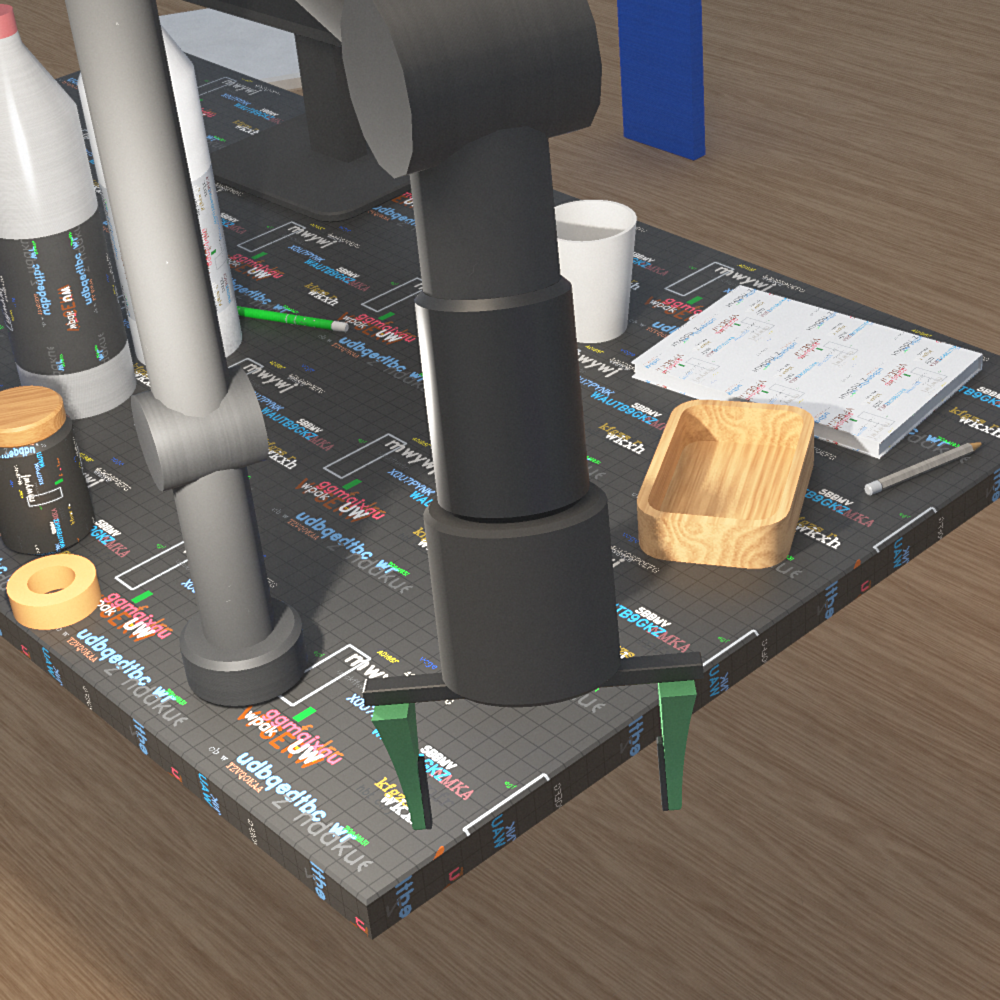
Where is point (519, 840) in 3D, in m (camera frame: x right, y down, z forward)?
(0.023, 0.408, 2.269)

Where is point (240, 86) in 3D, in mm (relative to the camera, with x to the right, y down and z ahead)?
(-280, -446, 2042)

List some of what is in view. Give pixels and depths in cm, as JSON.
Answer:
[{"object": "jar", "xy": [40, 474], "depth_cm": 127.6}, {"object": "book", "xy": [811, 367], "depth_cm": 141.7}]

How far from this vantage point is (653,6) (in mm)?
3765

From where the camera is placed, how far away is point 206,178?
1.463m

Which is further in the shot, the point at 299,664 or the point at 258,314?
the point at 258,314

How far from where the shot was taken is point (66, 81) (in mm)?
2100

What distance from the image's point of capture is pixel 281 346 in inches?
60.72

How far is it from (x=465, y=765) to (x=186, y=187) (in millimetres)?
364

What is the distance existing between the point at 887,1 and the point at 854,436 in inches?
137.38

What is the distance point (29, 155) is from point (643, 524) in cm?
51.5

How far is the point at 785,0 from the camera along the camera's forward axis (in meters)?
4.624

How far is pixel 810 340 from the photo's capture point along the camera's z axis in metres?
1.451

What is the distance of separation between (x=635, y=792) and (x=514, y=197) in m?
1.806

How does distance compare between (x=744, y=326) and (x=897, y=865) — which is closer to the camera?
(x=744, y=326)

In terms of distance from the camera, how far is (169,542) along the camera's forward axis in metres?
1.317

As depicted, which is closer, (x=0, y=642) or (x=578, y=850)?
(x=578, y=850)

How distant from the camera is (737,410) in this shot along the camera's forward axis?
1.342 m
